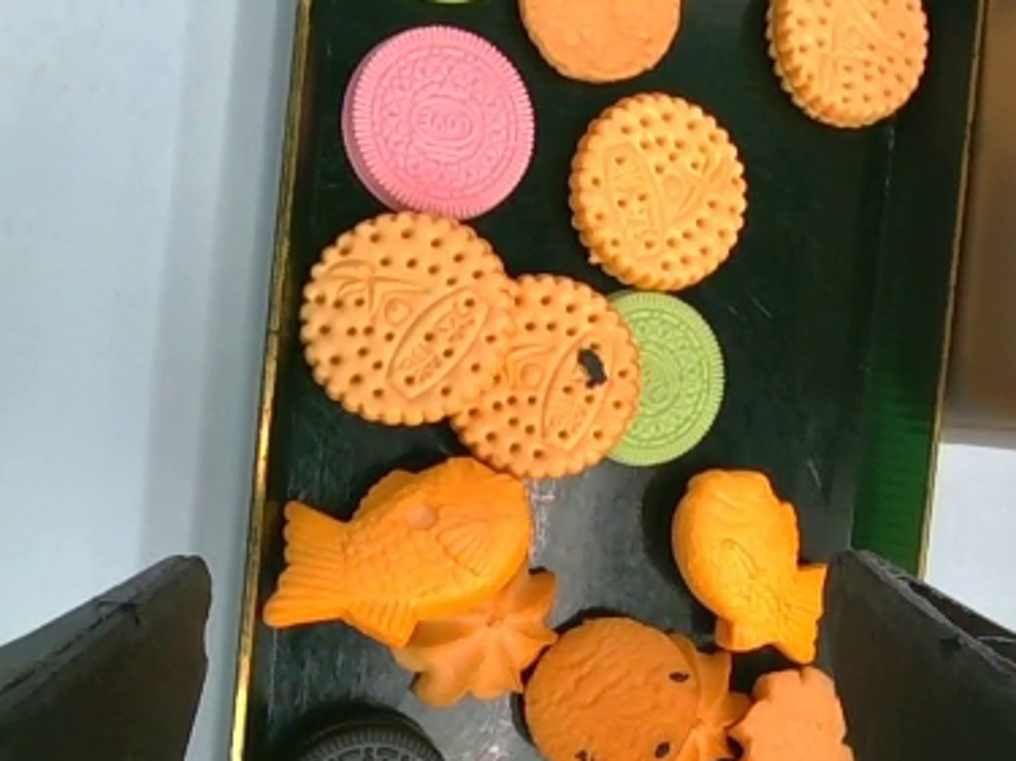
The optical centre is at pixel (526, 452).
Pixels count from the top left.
**Could you estimate the x, y, z coordinates of the cookies relative to the camera? I'd like them in inches, and the axes are x right, y up, z backward.**
(-0.5, 1.0, -9.3)

